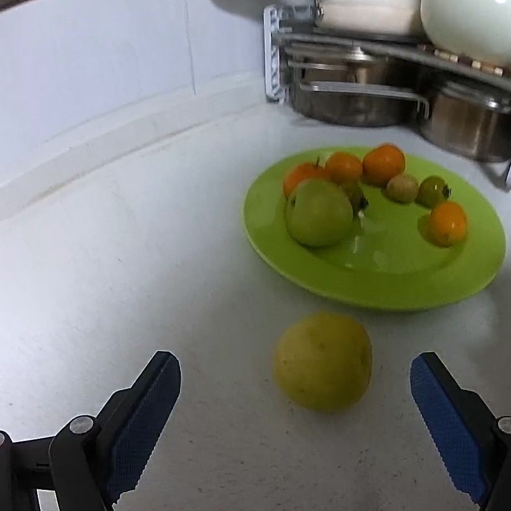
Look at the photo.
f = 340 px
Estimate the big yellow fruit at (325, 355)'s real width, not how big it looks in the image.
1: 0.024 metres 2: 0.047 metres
2

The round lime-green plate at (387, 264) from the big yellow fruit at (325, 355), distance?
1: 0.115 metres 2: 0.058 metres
1

